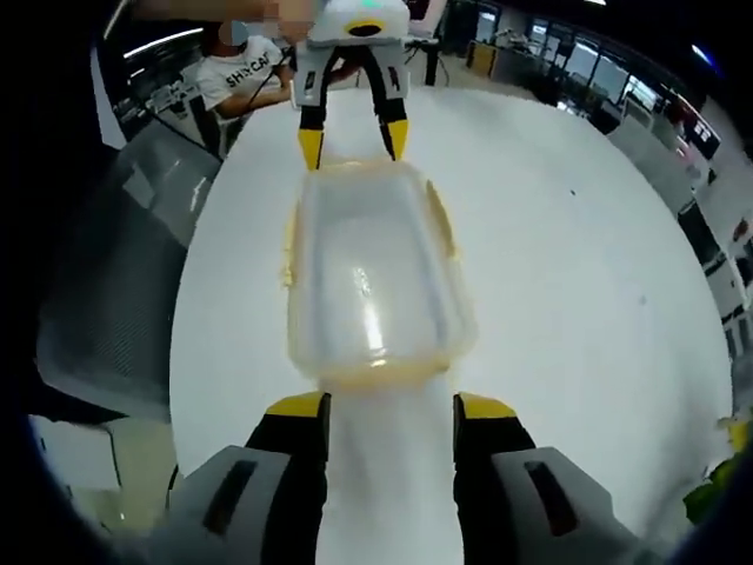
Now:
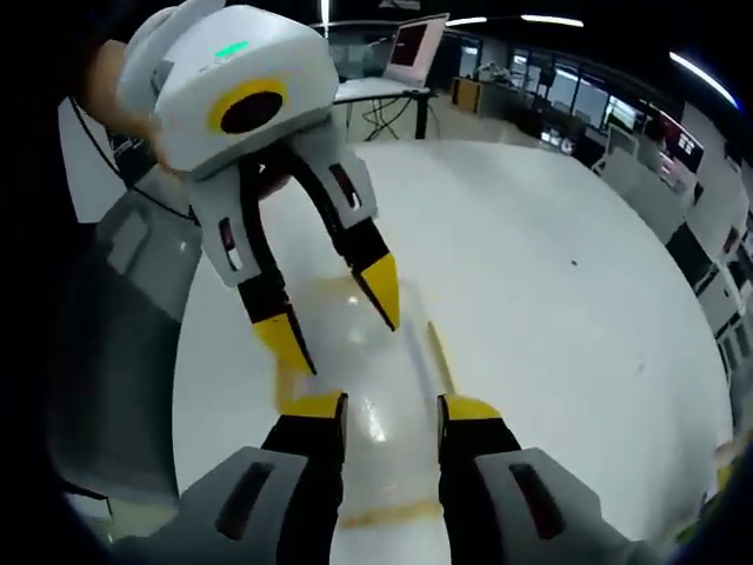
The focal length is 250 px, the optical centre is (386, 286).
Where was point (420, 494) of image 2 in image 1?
[418, 382]
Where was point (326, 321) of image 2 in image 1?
[333, 215]
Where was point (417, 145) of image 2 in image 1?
[426, 91]
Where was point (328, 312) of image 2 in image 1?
[336, 208]
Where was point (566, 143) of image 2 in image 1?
[582, 114]
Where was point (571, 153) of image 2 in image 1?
[586, 124]
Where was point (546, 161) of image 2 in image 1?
[554, 116]
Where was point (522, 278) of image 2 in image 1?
[522, 195]
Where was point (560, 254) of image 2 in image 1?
[561, 185]
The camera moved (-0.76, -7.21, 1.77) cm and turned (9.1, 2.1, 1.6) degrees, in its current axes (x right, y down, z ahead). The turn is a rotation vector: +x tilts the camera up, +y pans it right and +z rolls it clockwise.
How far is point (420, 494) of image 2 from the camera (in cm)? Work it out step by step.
Match in image 1: (418, 382)
Lens distortion: too large to triangulate
Estimated depth: about 15.5 cm
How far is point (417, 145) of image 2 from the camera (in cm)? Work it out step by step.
Match in image 1: (426, 91)
Lens distortion: too large to triangulate
Estimated depth: about 57.8 cm
